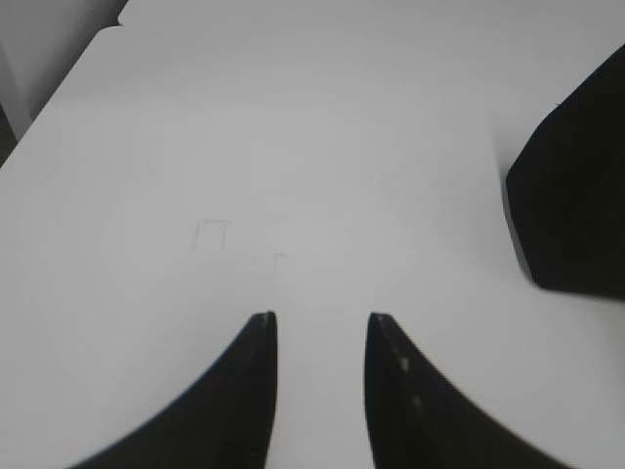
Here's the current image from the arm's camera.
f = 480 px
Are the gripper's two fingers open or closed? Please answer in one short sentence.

The gripper's fingers are open.

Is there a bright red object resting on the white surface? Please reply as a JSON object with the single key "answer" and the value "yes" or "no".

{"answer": "no"}

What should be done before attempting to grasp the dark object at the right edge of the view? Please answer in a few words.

Move the camera to see it fully.

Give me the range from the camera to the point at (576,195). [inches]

About 12.4 in

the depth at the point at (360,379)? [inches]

About 11.1 in

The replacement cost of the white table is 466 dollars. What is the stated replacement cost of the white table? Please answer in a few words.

466 dollars

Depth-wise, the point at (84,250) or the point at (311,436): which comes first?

The point at (311,436)

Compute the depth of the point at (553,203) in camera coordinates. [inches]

About 13.2 in

